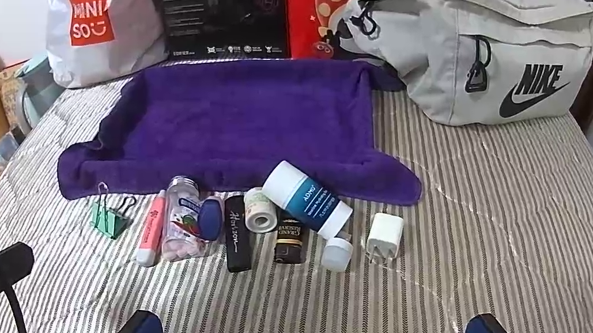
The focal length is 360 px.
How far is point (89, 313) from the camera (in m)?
0.271
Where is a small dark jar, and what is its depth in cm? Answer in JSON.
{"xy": [290, 244], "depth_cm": 30.9}
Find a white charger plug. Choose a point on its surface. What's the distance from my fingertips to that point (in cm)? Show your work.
Where the fingertips would meet: at (317, 310), depth ≈ 12.9 cm
White charger plug: at (385, 237), depth ≈ 29.4 cm
Forward = object depth − fingertip depth = 29.4 − 12.9 = 16.5 cm
Right of the fingertips ≈ 5.9 cm
Down from the fingertips ≈ -1.6 cm
Distance = √(forward² + right² + down²) = √(16.5² + 5.9² + (-1.6)²) = 17.6 cm
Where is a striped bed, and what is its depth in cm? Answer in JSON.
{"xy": [509, 224], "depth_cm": 32.8}
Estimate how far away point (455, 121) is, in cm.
40.8
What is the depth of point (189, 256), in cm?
31.2
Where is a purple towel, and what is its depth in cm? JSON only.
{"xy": [238, 120], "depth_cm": 42.5}
